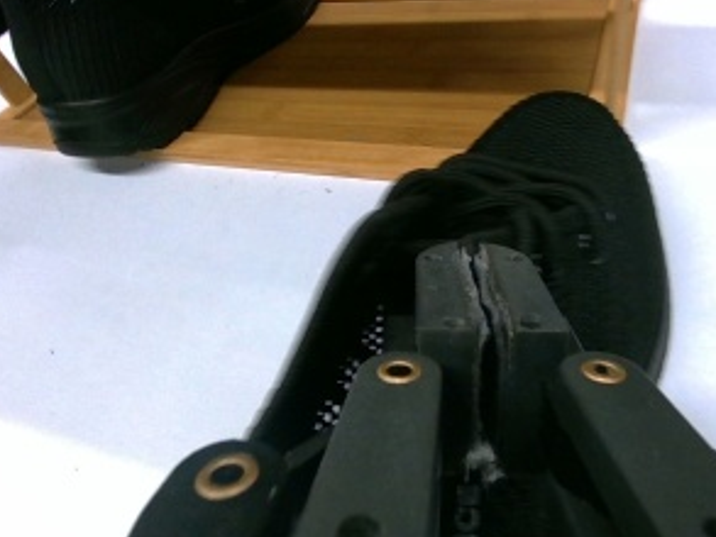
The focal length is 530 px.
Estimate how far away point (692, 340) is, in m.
0.204
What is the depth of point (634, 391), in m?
0.069
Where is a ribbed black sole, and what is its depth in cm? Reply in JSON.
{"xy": [133, 123], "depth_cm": 32.0}
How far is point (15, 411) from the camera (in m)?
0.237
